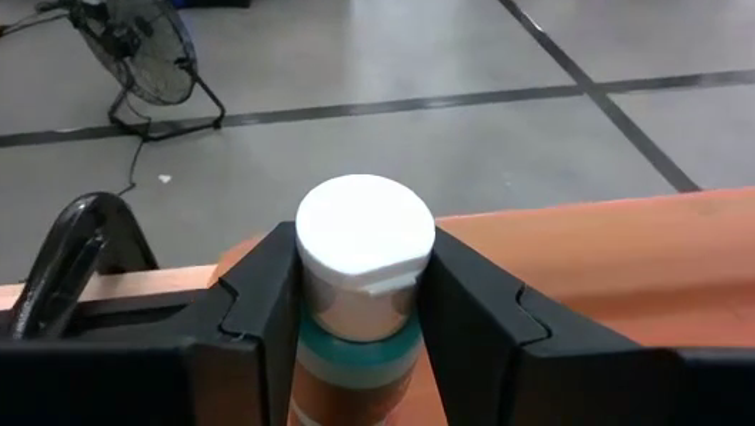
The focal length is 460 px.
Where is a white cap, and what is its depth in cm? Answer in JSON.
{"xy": [364, 219], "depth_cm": 8.9}
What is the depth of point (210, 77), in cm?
195.3
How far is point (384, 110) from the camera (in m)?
1.750
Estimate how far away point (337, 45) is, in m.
2.137
